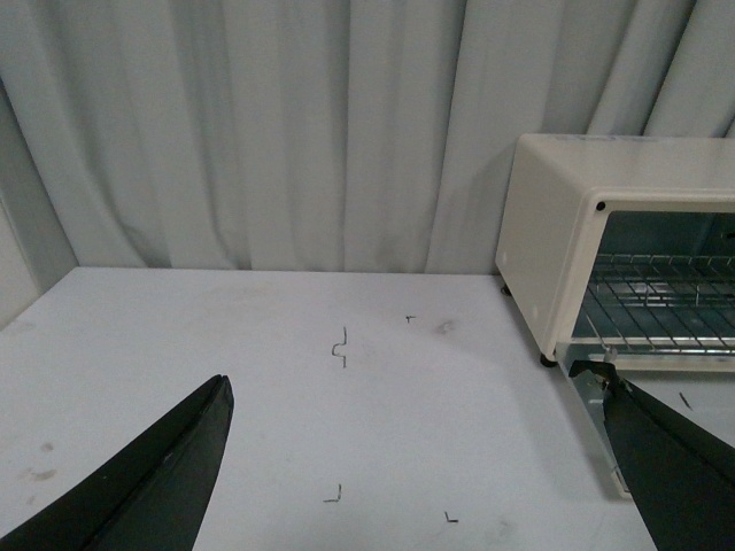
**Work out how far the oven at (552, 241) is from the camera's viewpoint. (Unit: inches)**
16.9

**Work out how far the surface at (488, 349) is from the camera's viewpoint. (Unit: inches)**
19.8

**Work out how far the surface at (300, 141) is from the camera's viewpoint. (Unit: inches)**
21.1

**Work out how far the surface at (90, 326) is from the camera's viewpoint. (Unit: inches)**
20.8

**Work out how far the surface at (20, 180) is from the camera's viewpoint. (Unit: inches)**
21.0

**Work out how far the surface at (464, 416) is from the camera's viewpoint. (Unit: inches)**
16.6

